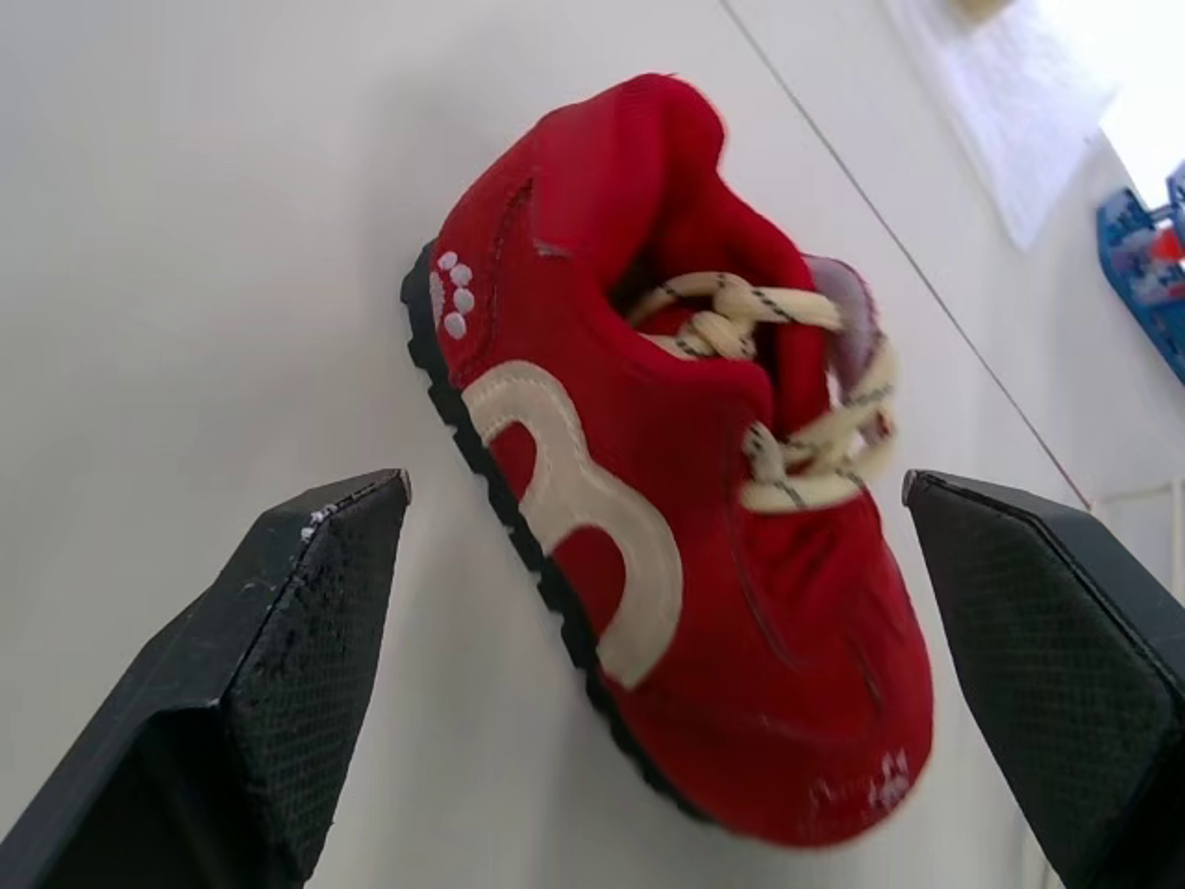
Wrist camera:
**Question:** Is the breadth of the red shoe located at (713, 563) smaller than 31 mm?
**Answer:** no

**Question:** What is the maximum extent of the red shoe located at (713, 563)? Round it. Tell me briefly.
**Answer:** The overall length of the red shoe located at (713, 563) works out to 14 cm.

